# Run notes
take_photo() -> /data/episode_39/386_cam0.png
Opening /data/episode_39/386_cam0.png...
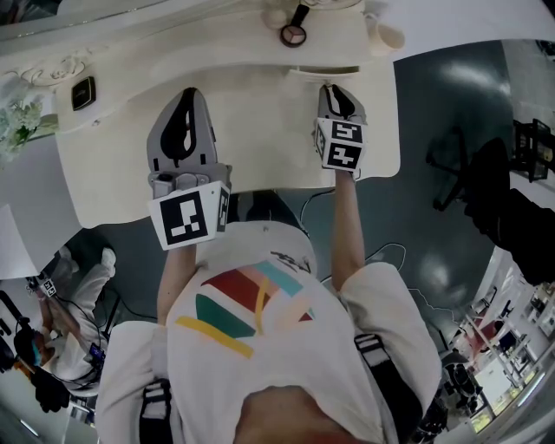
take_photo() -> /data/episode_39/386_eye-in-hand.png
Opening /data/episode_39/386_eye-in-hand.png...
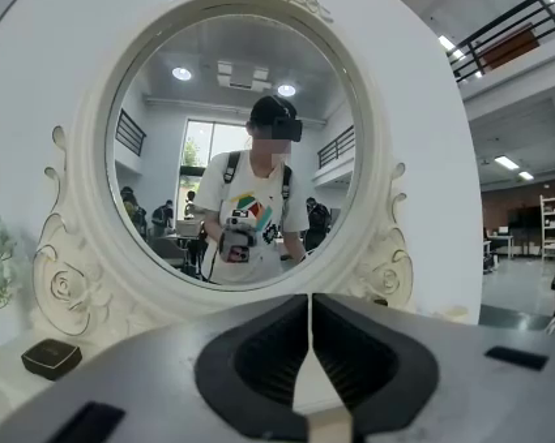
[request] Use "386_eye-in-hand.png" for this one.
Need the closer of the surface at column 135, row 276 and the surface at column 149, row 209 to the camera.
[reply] surface at column 135, row 276
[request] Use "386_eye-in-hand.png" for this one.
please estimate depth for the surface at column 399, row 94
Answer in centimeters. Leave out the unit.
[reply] 36.9
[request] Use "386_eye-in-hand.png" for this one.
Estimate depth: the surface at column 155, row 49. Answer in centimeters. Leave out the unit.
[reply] 26.5
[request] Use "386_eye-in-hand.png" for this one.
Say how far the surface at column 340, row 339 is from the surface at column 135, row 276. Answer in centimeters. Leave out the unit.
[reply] 26.6
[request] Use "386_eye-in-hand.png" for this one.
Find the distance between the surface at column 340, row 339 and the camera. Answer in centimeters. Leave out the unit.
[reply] 6.5
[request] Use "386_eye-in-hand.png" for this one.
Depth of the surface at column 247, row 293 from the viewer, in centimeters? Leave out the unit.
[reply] 28.3
